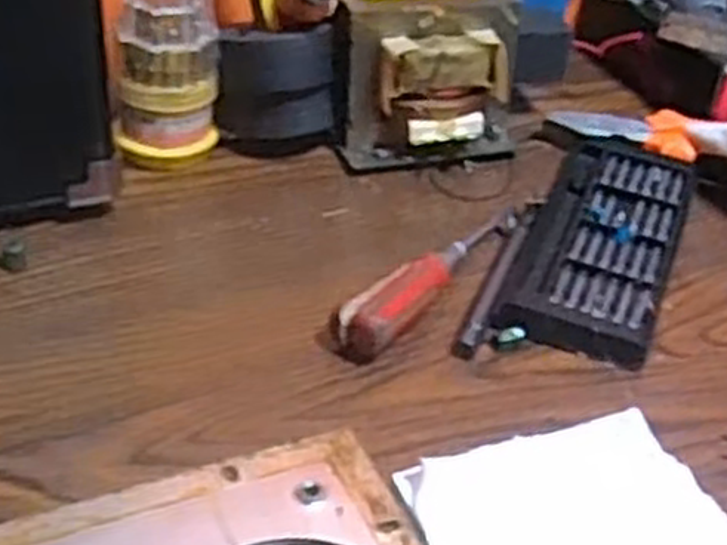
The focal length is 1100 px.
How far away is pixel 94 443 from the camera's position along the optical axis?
40.1 centimetres

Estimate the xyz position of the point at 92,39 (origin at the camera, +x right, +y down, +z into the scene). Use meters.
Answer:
(-0.111, -0.096, 0.452)

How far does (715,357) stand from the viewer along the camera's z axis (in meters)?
0.461

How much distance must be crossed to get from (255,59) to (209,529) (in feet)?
0.809

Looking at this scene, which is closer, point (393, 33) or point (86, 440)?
point (86, 440)

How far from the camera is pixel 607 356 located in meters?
0.451

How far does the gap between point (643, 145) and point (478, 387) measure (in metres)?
0.196

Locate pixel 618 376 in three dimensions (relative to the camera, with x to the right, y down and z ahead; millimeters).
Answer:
(104, 42, 445)

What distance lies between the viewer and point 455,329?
1.516 ft

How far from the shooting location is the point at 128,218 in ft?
1.665

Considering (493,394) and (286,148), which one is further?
(286,148)

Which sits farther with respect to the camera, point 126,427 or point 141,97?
point 141,97

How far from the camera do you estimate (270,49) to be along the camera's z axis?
52.8 centimetres

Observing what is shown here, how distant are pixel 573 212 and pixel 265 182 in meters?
0.150

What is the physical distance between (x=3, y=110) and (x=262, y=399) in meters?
0.160

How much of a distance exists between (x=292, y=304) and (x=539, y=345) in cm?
10.7

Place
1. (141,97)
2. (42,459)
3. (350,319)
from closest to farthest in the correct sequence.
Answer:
(42,459) → (350,319) → (141,97)

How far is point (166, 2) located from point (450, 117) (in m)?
0.148

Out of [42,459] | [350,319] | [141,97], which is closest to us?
[42,459]

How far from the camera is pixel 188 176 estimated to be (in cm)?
53.7

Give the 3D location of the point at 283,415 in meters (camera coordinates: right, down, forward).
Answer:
(-0.031, 0.055, 0.422)

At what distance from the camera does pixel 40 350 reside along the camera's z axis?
17.17 inches

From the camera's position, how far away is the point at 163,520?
1.226ft
